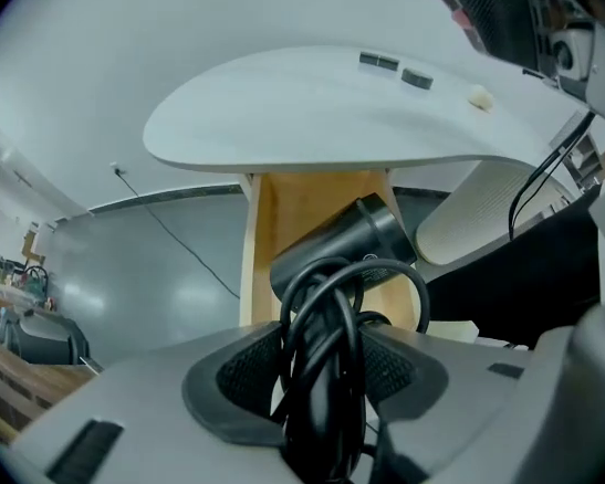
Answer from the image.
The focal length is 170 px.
Prompt: Let me know the depth of point <187, 242>. Give it in centimeters.
Response: I'd say 97.7 cm.

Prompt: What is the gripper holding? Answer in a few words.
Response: A black hair dryer with its cord

Prompt: Of point <218, 235> and the hair dryer @ <343, 249>, which lies nearer to the camera?
Response: Pretty sure it's the hair dryer @ <343, 249>.

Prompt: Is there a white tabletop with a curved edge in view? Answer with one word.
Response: Yes

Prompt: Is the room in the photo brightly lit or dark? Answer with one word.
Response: Bright

